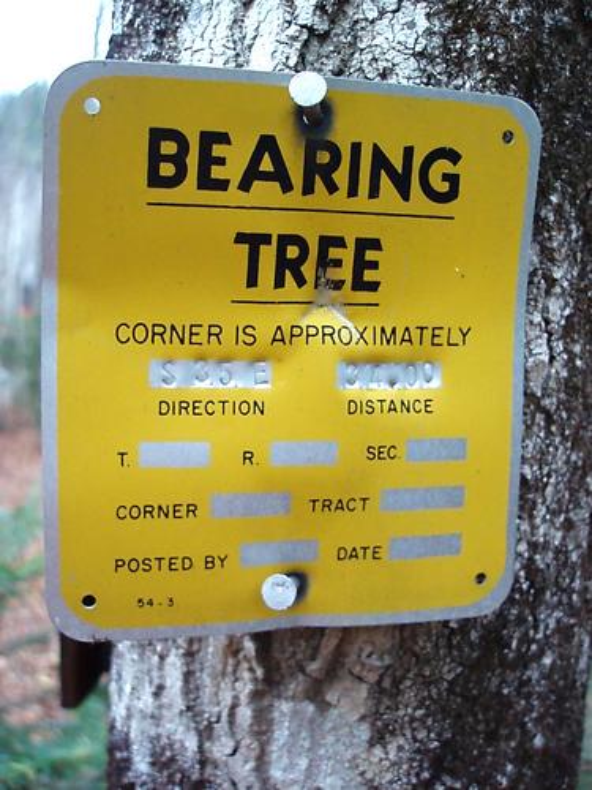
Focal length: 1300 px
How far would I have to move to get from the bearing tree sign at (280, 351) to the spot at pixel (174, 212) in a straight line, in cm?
3.6 cm.
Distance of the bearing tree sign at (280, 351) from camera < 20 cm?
No.
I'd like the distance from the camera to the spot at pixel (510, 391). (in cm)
28.3 cm.
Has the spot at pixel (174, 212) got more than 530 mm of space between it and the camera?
No.
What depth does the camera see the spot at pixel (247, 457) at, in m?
0.271 m.
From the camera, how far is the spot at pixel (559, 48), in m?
0.284 m.
